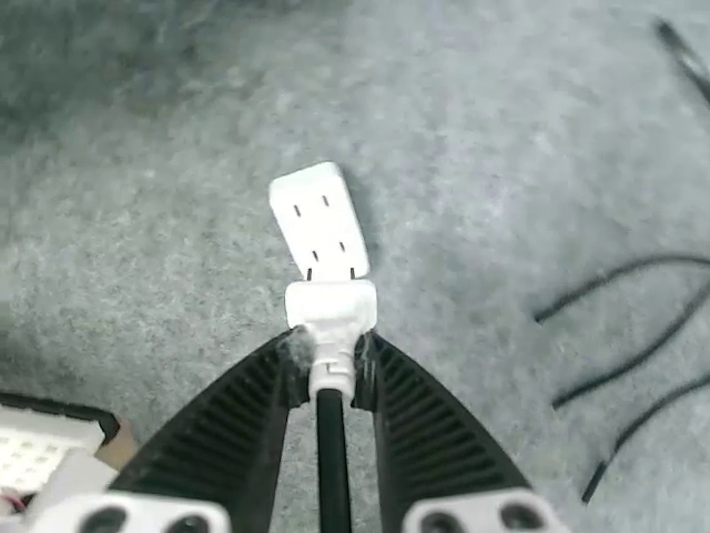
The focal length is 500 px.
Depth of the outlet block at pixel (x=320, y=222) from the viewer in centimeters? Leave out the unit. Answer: 20.5
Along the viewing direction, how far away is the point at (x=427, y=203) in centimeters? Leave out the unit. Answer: 23.0
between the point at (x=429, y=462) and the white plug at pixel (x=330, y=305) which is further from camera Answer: white plug at pixel (x=330, y=305)
